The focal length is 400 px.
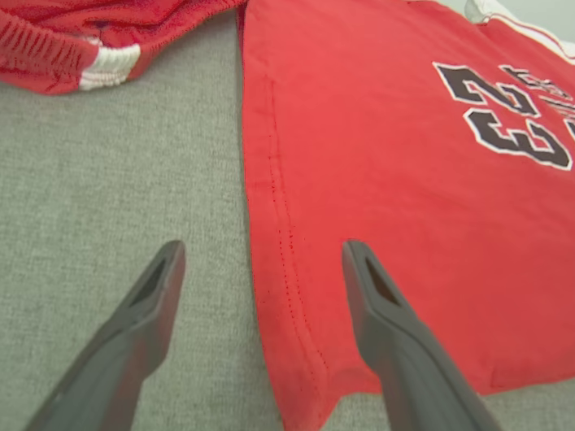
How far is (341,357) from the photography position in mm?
139

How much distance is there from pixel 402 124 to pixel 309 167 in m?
0.071

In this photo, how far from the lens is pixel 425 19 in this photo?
31.8cm

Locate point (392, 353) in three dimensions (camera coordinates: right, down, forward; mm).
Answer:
(20, 26, 78)

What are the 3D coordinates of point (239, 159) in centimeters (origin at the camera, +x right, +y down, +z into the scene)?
(-2.1, -2.4, 17.0)

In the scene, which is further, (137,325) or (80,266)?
(80,266)

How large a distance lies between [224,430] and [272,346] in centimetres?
3.0

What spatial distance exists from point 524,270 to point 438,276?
50mm

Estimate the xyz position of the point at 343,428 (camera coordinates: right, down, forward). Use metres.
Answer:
(0.018, 0.071, 0.134)

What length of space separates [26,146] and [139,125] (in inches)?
1.70

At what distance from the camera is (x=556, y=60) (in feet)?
1.195

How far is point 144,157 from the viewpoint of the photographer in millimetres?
154

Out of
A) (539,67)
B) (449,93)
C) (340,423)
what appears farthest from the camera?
(539,67)

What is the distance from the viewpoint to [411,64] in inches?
10.25

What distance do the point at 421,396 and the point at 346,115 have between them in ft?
0.523

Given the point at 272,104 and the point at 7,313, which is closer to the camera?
the point at 7,313

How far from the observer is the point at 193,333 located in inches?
5.13

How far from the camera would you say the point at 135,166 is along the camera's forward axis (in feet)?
0.494

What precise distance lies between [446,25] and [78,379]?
35.7 cm

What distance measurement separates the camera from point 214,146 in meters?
0.168

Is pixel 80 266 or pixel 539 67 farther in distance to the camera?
pixel 539 67

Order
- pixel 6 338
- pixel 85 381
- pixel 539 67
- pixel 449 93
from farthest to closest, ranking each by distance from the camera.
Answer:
pixel 539 67
pixel 449 93
pixel 6 338
pixel 85 381

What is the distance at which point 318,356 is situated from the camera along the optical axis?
5.29 inches
